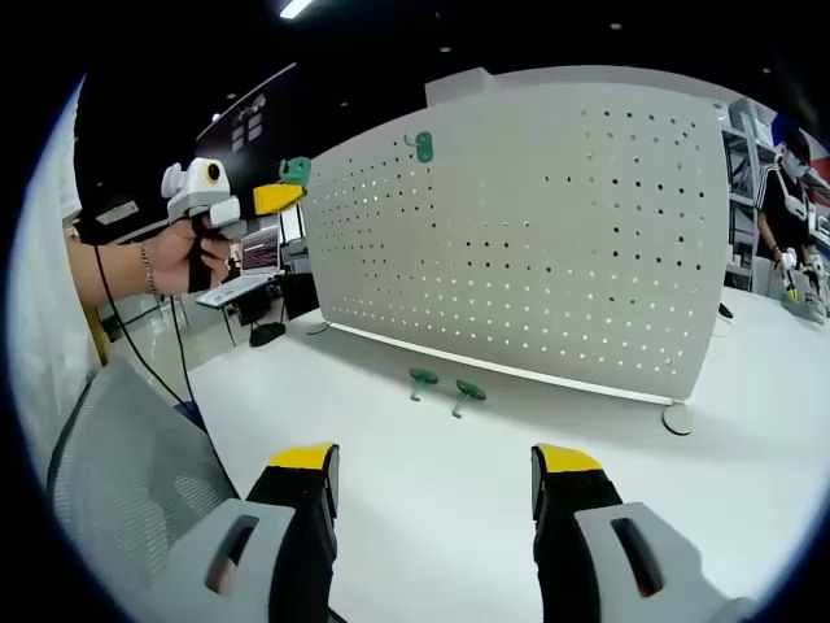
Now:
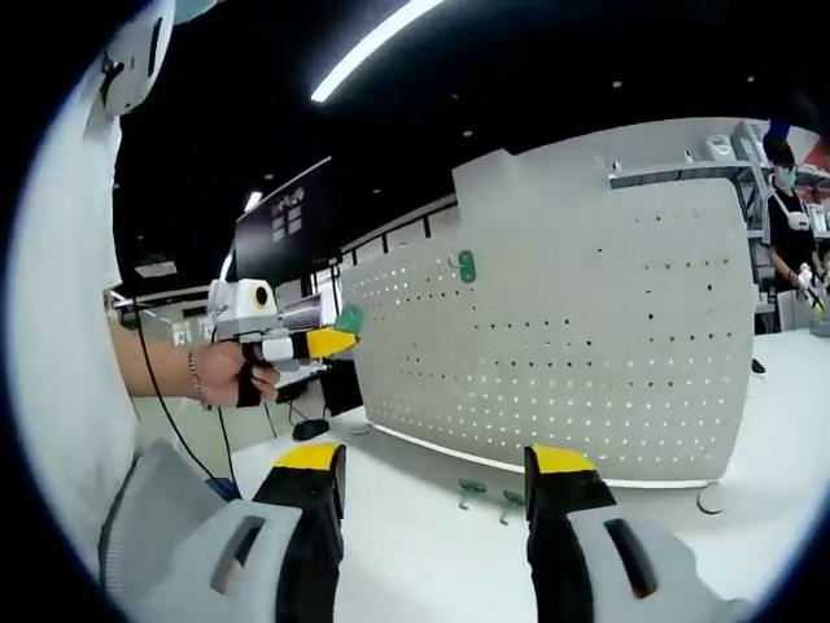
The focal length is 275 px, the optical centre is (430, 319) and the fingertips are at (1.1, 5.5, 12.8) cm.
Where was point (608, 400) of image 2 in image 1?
[567, 310]
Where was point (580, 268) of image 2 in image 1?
[542, 161]
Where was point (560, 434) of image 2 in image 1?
[516, 340]
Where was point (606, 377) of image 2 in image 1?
[565, 285]
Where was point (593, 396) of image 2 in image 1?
[551, 304]
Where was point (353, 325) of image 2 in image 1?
[301, 177]
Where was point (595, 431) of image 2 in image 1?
[552, 340]
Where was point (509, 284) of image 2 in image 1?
[466, 167]
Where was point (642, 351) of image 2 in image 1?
[605, 264]
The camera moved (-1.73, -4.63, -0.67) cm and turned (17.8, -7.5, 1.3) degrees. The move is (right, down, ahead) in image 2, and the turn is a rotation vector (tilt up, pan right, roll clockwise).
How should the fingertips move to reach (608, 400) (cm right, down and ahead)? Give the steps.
In image 1: (567, 310)
Lens distortion: too large to triangulate
Depth ≈ 26.7 cm
Right of the camera ≈ 21.2 cm
Down from the camera ≈ 9.7 cm
From the fingertips = (right, down, depth) − fingertips = (21.2, 9.7, 26.7) − (1.1, 5.5, 12.8) = (20.1, 4.2, 13.9) cm
Would closing now pinch that exact spot? no
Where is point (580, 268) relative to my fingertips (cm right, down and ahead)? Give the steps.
In image 1: (542, 161)
Lens distortion: too large to triangulate
Depth ≈ 27.5 cm
Right of the camera ≈ 17.0 cm
Down from the camera ≈ -5.8 cm
From the fingertips = (right, down, depth) − fingertips = (17.0, -5.8, 27.5) − (1.1, 5.5, 12.8) = (15.9, -11.3, 14.7) cm
Would closing now pinch that exact spot? no
